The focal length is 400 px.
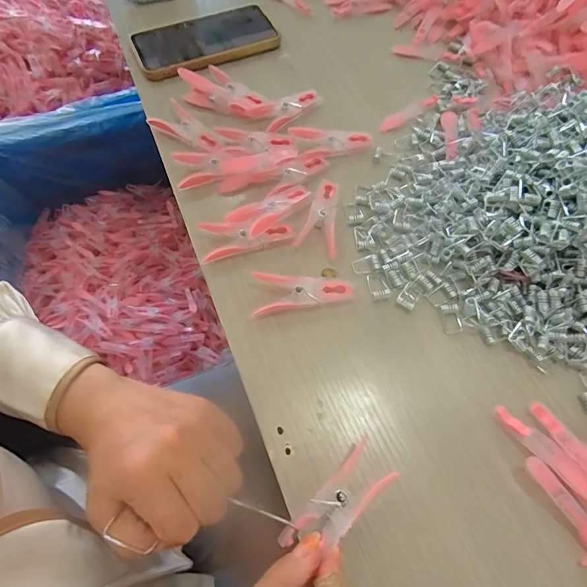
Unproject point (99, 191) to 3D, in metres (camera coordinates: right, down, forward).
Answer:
(-0.468, -0.245, 0.974)

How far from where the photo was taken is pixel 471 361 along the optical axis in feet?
0.995

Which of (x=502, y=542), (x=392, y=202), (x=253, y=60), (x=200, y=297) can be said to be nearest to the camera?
(x=502, y=542)

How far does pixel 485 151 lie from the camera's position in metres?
0.351

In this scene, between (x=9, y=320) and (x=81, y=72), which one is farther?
(x=81, y=72)

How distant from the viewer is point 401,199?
1.180 feet

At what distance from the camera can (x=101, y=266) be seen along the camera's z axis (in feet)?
2.844

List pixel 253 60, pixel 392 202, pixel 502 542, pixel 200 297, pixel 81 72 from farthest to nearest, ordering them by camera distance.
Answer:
pixel 81 72 > pixel 200 297 > pixel 253 60 > pixel 392 202 > pixel 502 542

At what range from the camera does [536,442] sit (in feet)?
0.868

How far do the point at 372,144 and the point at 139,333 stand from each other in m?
0.584

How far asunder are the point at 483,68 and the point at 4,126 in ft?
2.959

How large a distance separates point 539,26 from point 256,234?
1.308 ft

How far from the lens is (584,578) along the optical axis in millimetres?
243

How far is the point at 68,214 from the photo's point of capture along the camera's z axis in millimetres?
965

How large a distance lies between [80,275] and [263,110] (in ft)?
2.031

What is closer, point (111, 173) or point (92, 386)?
point (92, 386)

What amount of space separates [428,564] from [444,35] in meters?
0.528

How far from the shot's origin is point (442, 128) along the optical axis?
15.86 inches

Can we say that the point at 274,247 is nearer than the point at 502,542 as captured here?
No

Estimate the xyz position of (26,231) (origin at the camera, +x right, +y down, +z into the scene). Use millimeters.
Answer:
(-628, -146, 949)

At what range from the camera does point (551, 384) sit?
29.6cm

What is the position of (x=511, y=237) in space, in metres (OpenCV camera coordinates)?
(0.168, -0.043, 0.312)

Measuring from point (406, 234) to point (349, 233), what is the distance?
0.160 ft
